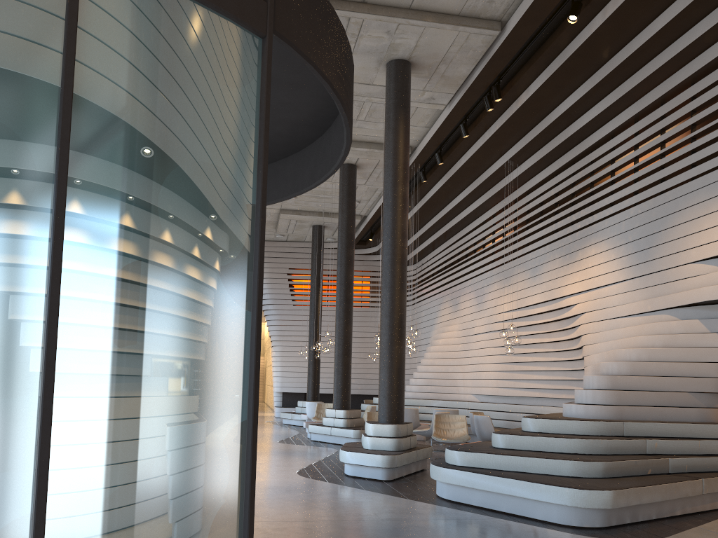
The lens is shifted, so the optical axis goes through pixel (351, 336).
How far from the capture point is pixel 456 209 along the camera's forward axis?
15121mm

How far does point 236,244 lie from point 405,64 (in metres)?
8.09

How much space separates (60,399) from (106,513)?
1.07 feet

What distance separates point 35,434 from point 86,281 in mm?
410

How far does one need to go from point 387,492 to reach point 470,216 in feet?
31.1

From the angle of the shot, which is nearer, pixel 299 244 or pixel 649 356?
pixel 649 356

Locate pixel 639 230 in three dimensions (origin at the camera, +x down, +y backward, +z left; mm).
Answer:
(-1498, -8808, -4094)

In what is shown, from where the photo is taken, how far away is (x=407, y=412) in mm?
13236

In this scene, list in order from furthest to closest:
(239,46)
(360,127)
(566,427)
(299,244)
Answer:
(299,244) → (360,127) → (566,427) → (239,46)

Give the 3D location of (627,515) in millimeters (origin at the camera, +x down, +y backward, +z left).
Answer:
(1688, -5790, -2579)

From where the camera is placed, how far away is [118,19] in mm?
1708

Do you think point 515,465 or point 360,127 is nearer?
point 515,465

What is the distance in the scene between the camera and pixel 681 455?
689 cm

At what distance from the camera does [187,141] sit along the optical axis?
5.99 feet

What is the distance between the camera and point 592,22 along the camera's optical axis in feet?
25.7

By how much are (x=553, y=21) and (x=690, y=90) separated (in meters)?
1.97

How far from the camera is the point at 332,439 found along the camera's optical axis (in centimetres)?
1283

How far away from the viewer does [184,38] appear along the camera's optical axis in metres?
1.83

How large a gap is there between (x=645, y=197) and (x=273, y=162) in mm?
6546

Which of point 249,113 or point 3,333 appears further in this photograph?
point 249,113

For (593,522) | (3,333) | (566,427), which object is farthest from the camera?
(566,427)

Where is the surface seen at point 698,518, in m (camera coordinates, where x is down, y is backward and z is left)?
(1.83, -6.19, -3.46)

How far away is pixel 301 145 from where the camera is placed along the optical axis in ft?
12.6
